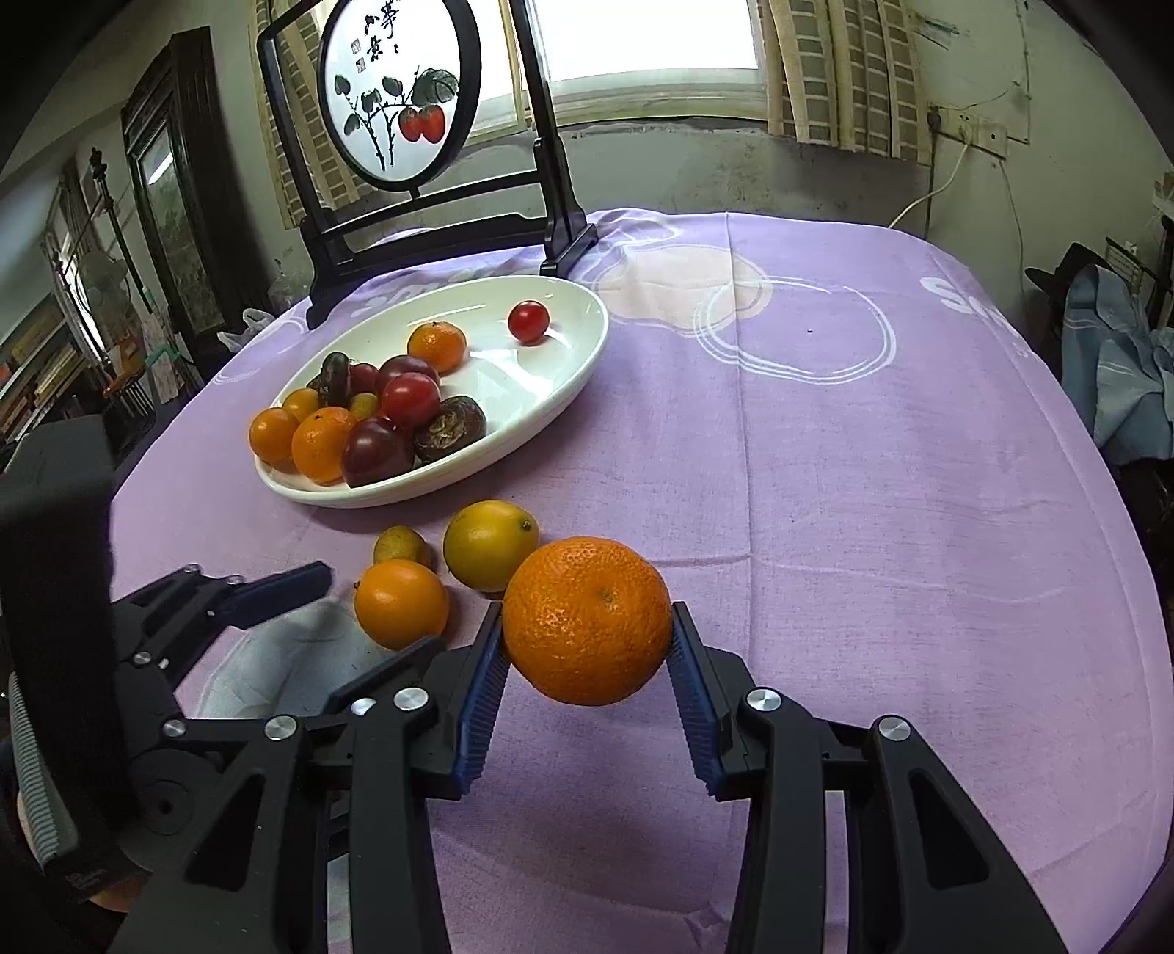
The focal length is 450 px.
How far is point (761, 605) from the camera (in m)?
0.162
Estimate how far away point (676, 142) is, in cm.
74.8
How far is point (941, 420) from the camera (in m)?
0.198
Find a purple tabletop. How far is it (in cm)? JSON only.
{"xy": [843, 478], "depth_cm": 19.1}
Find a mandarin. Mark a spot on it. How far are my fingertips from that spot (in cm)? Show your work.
Where the fingertips would meet: pixel (593, 624), depth ≈ 12.9 cm
Mandarin: pixel (587, 618), depth ≈ 10.0 cm
Forward = object depth - fingertip depth = 10.0 - 12.9 = -2.9 cm
Right of the fingertips ≈ -0.2 cm
Down from the fingertips ≈ -1.0 cm
Distance = √(forward² + right² + down²) = √((-2.9)² + (-0.2)² + (-1.0)²) = 3.1 cm
